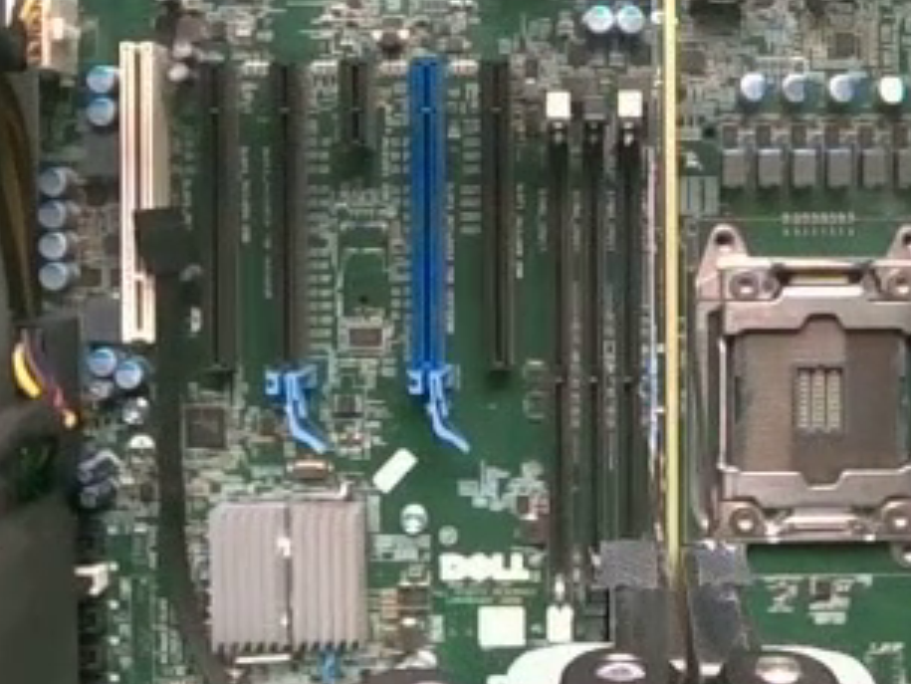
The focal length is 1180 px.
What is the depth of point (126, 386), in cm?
33.9
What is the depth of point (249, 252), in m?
0.348
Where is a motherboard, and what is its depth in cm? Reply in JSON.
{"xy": [401, 120], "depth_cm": 34.8}
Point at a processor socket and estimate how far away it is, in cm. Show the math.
Location: (819, 359)
Endpoints: (819, 258), (819, 542)
Apparent size = 542 − 258 = 284 px
Physical size ≈ 8.4 cm
Depth = focal length × physical size / apparent size = 1180 × 8.4 / 284 = 34.9 cm
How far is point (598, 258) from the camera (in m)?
0.347
